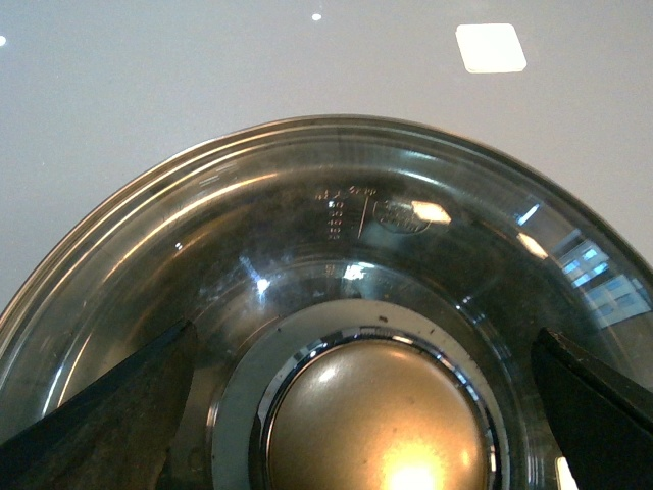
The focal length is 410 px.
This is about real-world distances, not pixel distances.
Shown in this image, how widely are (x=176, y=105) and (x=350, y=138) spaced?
23.5 centimetres

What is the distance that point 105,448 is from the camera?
0.067 meters

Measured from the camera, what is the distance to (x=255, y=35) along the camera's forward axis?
1.261ft

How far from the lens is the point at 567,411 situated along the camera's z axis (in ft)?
0.282

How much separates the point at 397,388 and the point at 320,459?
0.020 meters

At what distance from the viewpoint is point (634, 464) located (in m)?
0.071

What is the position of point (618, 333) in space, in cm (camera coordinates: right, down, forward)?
(10.8, 3.0, 14.9)

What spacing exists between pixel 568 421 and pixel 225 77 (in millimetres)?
363

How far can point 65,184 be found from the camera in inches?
12.18

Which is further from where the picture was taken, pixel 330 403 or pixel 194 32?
pixel 194 32

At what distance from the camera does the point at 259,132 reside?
166mm

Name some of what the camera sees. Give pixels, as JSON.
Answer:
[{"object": "lid", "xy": [306, 226]}]

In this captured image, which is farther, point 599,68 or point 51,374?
point 599,68

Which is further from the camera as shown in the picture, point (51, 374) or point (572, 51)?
point (572, 51)

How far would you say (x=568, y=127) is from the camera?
348 millimetres

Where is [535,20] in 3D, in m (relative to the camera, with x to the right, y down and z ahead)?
(0.211, -0.232, 0.407)

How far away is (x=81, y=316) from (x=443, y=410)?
0.122 m

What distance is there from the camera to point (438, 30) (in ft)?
1.299
